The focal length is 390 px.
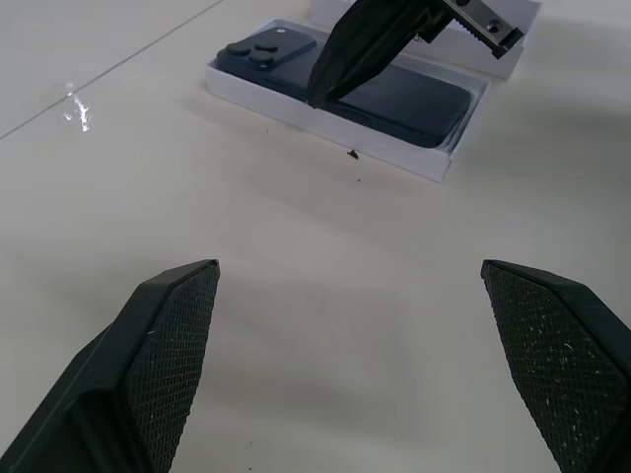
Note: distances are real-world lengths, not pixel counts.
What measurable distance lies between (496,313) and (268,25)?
11.03 inches

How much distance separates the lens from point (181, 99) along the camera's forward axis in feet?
0.86

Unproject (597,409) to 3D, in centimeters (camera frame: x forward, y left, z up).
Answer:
(6.2, -4.5, -2.8)

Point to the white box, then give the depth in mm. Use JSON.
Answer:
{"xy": [393, 158], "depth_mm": 232}

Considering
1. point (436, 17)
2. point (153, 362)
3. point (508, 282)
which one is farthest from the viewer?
point (436, 17)

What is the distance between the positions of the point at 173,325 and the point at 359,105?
7.44 inches

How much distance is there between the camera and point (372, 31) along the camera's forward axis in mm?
189

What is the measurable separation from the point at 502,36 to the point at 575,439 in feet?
0.60

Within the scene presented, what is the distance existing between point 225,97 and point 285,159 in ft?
0.23

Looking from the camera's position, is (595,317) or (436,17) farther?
(436,17)

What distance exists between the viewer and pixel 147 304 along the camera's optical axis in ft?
0.23

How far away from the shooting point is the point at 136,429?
60 millimetres

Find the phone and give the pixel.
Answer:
[385,96]

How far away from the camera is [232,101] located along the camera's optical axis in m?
0.26

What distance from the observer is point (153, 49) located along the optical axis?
298mm

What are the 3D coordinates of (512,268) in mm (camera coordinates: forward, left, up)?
(91, -46, -7)

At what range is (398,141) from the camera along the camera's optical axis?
221 millimetres

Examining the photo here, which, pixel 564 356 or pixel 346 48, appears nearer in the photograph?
pixel 564 356

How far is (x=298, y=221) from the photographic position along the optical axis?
205mm
